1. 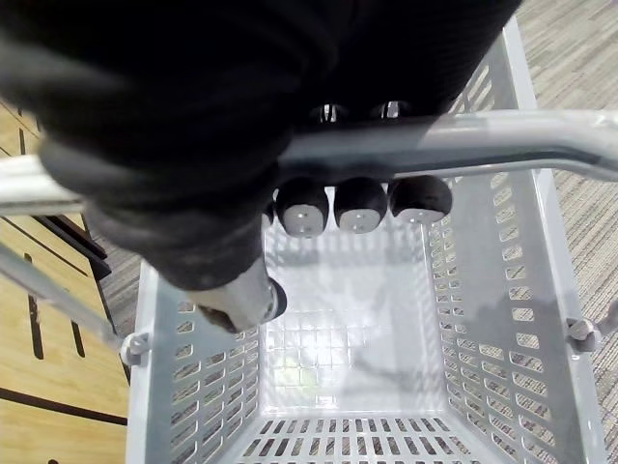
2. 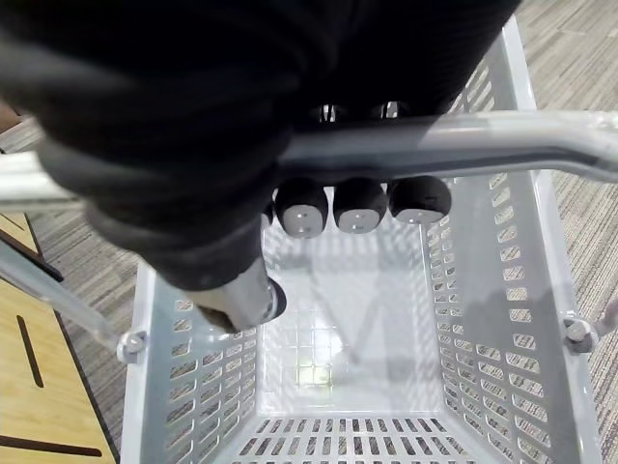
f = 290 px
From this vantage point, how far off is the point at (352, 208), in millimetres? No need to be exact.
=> 83 millimetres
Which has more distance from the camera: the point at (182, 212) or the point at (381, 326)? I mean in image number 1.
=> the point at (381, 326)
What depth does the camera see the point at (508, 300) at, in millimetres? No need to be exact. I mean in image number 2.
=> 192 millimetres
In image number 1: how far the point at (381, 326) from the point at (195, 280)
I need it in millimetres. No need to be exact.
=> 302 millimetres
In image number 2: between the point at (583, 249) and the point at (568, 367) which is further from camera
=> the point at (583, 249)
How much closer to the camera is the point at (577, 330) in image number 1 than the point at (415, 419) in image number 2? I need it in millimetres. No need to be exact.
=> 151 millimetres
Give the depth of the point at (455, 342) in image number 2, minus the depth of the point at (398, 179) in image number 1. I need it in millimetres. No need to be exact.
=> 200 millimetres
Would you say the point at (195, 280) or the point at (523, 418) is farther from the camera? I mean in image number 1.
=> the point at (523, 418)
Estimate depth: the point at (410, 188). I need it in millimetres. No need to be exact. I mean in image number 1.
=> 87 millimetres
